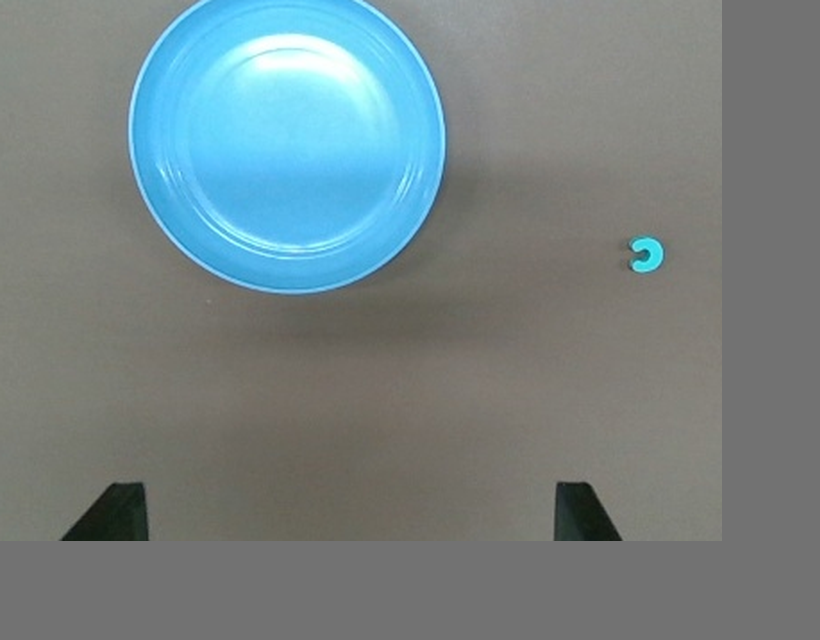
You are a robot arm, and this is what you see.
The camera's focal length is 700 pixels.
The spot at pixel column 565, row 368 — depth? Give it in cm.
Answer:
Roughly 50.3 cm.
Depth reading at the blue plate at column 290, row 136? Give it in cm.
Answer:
45.5 cm, roughly.
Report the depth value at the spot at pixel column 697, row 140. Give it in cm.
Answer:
The camera is 45.1 cm from the spot at pixel column 697, row 140.
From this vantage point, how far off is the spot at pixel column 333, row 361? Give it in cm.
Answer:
It's 50.7 cm away.
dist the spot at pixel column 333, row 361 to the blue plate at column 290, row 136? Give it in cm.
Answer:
~16.4 cm
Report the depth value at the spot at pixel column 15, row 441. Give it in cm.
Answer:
The depth is 53.4 cm.
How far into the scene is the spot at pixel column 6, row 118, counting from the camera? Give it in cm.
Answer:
The spot at pixel column 6, row 118 sits about 46.2 cm away.
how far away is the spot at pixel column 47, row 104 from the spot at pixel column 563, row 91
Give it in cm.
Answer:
Best guess: 34.0 cm.
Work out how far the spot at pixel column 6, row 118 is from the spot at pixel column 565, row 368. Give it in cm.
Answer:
My estimate is 42.2 cm.
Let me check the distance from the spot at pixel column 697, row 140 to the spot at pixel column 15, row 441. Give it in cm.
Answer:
Estimated: 53.7 cm.
